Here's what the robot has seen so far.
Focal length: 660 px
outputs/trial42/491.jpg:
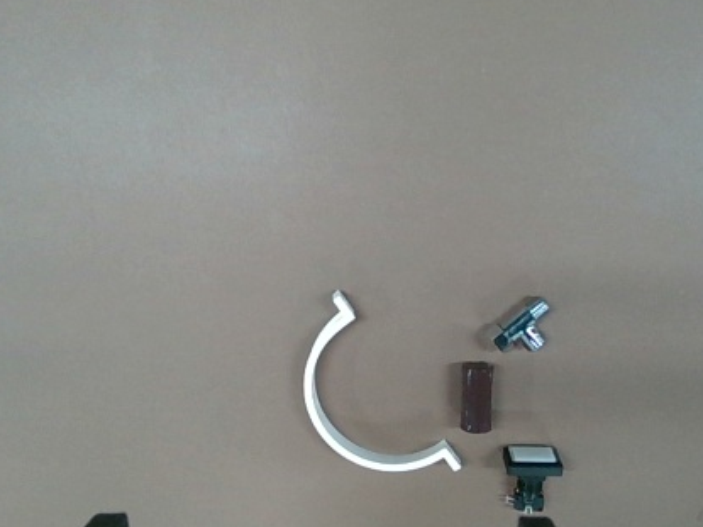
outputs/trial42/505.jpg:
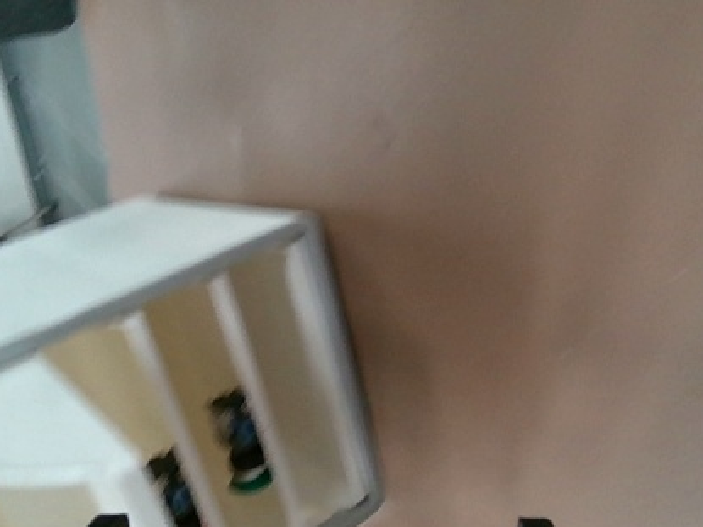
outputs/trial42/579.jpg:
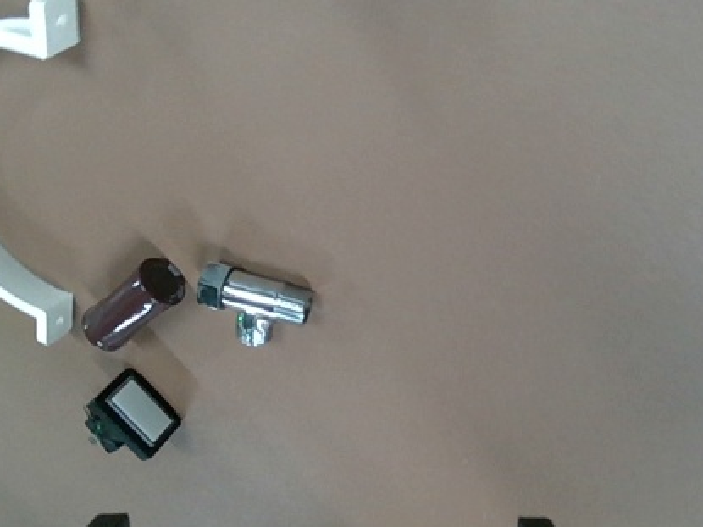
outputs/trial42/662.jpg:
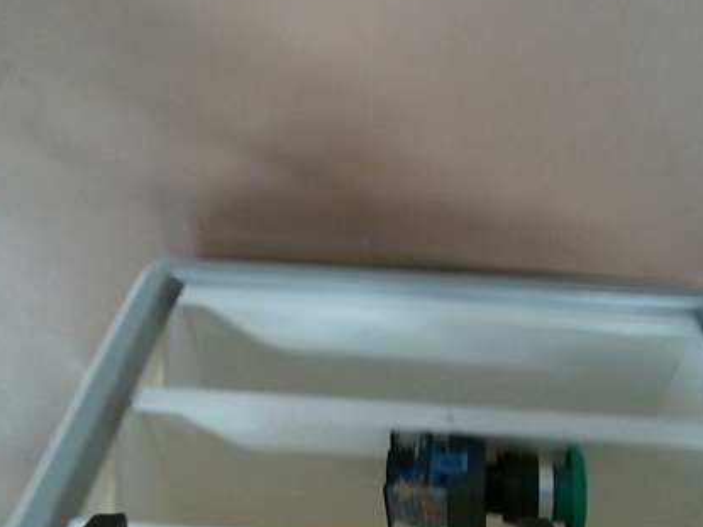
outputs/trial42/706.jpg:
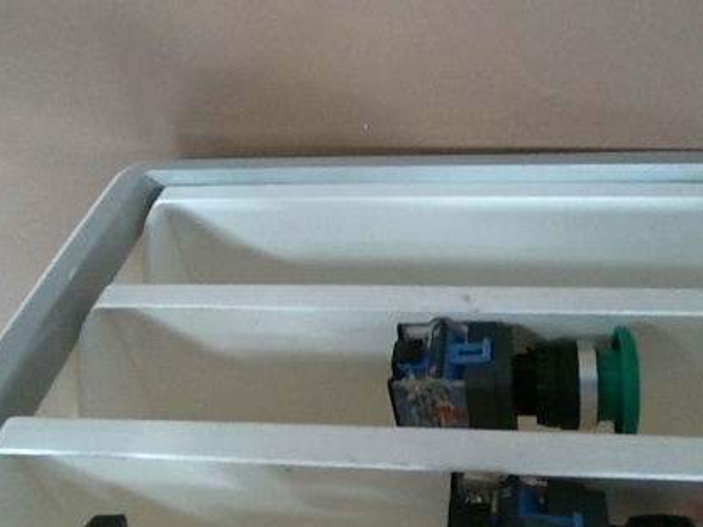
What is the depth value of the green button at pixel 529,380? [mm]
about 205 millimeters

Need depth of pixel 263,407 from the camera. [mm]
about 251 millimeters

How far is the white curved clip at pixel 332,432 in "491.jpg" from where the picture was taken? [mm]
about 607 millimeters

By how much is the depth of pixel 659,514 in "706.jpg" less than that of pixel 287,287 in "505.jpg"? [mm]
371 millimeters

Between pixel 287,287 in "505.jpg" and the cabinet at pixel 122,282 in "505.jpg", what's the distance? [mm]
about 134 millimeters

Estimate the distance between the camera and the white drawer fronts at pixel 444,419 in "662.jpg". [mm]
about 257 millimeters

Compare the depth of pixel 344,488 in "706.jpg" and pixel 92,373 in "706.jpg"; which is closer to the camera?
pixel 344,488 in "706.jpg"

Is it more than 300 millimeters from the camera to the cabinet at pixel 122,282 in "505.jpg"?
yes

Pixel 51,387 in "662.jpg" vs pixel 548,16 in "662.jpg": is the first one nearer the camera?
no

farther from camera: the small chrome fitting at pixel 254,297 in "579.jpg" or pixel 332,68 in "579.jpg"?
the small chrome fitting at pixel 254,297 in "579.jpg"

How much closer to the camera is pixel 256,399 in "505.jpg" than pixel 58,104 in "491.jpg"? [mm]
106 millimeters

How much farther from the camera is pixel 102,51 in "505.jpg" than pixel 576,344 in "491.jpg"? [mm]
144 millimeters

